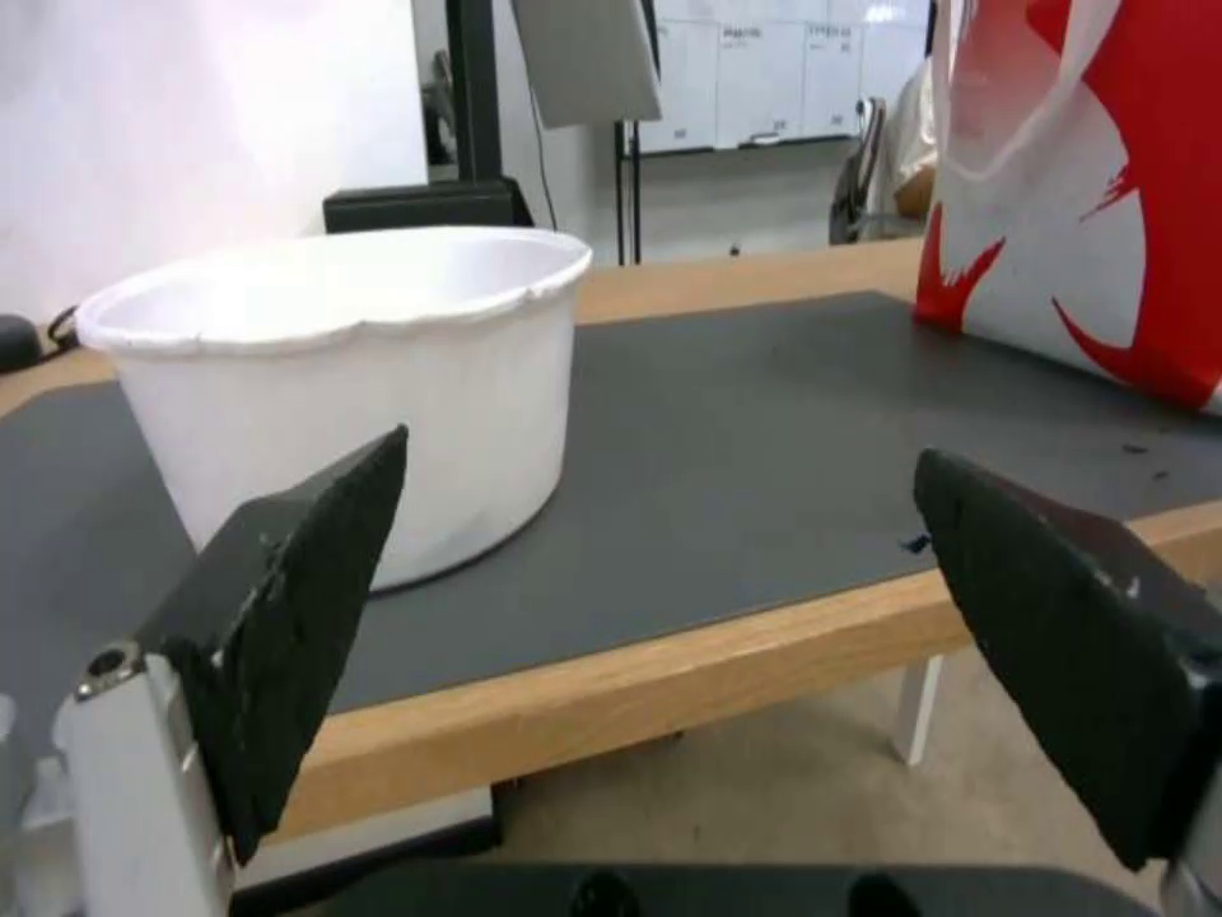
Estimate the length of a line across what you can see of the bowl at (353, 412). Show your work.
Actual size ≈ 17.9 cm
Edge pixels: (142, 430), (568, 395)
Apparent size = √((568 − 142)² + (430 − 395)²) = 427 px
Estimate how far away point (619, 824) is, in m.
1.09
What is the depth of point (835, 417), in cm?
39.8
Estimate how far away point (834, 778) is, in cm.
113.6
